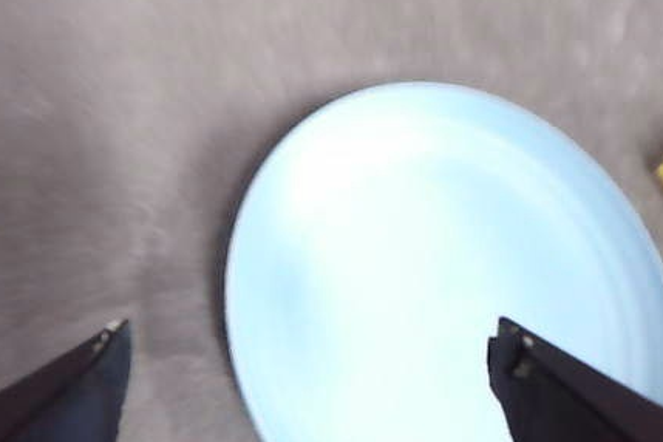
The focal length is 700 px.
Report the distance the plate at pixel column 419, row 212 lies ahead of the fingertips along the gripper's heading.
7.1in.
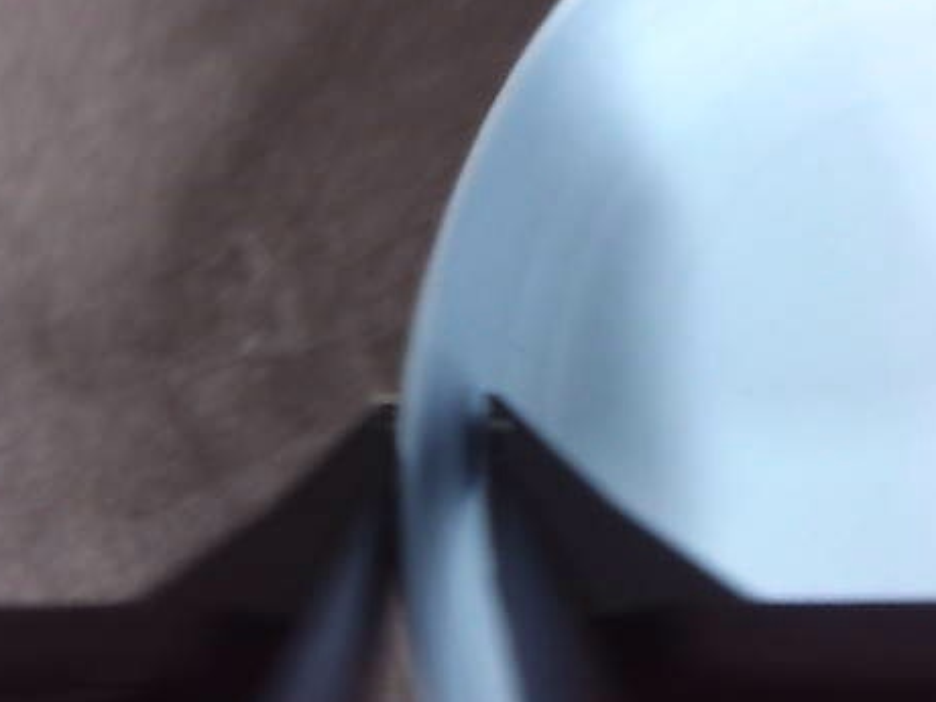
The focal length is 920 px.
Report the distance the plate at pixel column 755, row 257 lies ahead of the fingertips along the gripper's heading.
1.3in.
